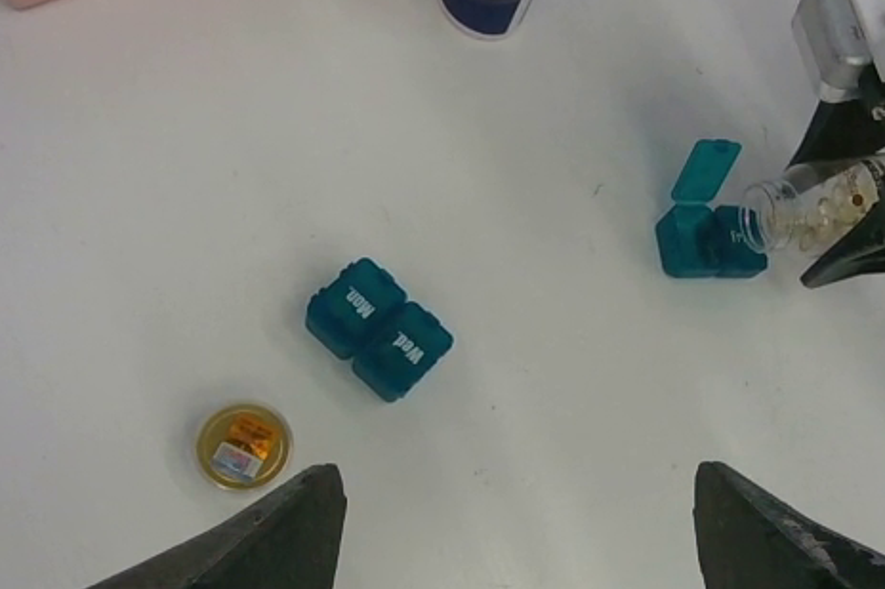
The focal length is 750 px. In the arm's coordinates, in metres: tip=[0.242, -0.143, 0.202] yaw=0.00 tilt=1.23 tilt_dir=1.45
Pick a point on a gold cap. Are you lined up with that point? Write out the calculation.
Gold cap: pixel (245, 446)
Where the gripper would land if lowered vertically: (378, 561)
Gap right in the image ≈ -0.058 m
Gap up in the image ≈ 0.042 m
Image right, in the arm's axes = (cos(yaw), sin(yaw)) = (cos(0.00), sin(0.00)) = (1.000, 0.000)
Image up, in the arm's axes = (-sin(yaw), cos(yaw)) = (0.000, 1.000)
Move = gap right × image right + gap up × image up = -0.058 × (1.000, 0.000) + 0.042 × (0.000, 1.000) = (-0.058, 0.042) m
New position = tip + move = (0.242, -0.143) + (-0.058, 0.042) = (0.184, -0.101) m
Distance to move = √((-0.058)² + 0.042²) = 0.072 m
Lined up (within 0.02 m)? 0.072 ≥ 0.02, so no
